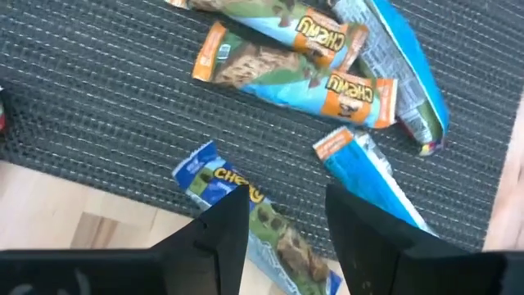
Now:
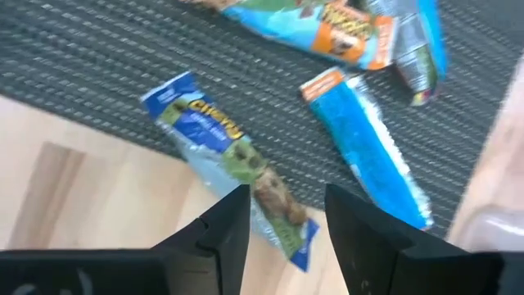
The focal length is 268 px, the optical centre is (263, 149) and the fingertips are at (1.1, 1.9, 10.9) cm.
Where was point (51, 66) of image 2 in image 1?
[90, 145]
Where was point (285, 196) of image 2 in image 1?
[307, 252]
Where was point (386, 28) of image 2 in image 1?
[386, 89]
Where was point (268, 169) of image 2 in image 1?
[289, 228]
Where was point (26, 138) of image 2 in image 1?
[67, 210]
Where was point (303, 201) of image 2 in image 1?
[324, 254]
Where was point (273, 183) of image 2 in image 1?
[295, 241]
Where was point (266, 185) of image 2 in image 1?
[289, 245]
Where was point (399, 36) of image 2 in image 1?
[400, 95]
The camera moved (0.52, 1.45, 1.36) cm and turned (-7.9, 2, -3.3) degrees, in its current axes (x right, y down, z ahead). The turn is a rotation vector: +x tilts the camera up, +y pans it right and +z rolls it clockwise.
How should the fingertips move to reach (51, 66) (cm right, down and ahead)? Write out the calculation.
Same point in image 1: (90, 145)
Lens distortion: small
Without the rotation = (90, 145) rotated by (7.9, -2, 3.3) degrees = (75, 97)
Disparity in y = 97 − 66 = 31 px
Pixels from centre = 97 − 149 = -52 px
Depth = (focal length × move down − pixels from centre × move ahead) / disparity = (268 × 1.45 − (-52) × 1.36) / 31 = (388.6 − (-70.72)) / 31 = 459.32 / 31 = 14.8 cm
Right of the camera ≈ -11.9 cm
Down from the camera ≈ -4.6 cm
Offset = (right, down, depth) − fingertips = (-11.9, -4.6, 14.8) − (1.1, 1.9, 10.9) = (-13.0, -6.5, 3.9) cm
Between the fingers? no
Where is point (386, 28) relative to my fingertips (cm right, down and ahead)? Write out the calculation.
Same point in image 1: (386, 89)
Lens distortion: small
Without the rotation = (386, 89) rotated by (7.9, -2, 3.3) degrees = (384, 57)
Disparity in y = 57 − 28 = 29 px
Pixels from centre = 57 − 149 = -92 px
Depth = (focal length × move down − pixels from centre × move ahead) / disparity = (268 × 1.45 − (-92) × 1.36) / 29 = (388.6 − (-125.12)) / 29 = 513.72 / 29 = 17.7 cm
Right of the camera = (x − centre x) × depth / focal length = (386 − 263) × 17.7 / 268 = 8.1 cm
Down from the camera = (y − centre y) × depth / focal length = (28 − 149) × 17.7 / 268 = -8.0 cm
Offset = (right, down, depth) − fingertips = (8.1, -8.0, 17.7) − (1.1, 1.9, 10.9) = (7.0, -9.9, 6.8) cm
Between the fingers? no
